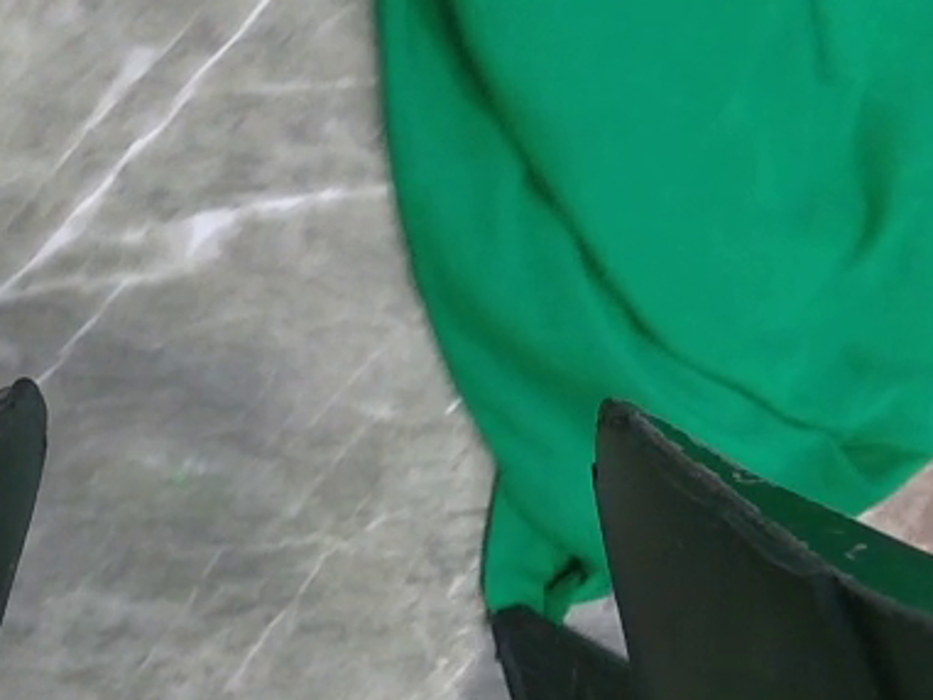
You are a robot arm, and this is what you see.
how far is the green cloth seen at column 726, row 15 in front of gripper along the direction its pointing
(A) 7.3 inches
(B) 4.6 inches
(A)
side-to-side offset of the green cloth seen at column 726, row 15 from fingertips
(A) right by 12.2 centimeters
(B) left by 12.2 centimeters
(A)
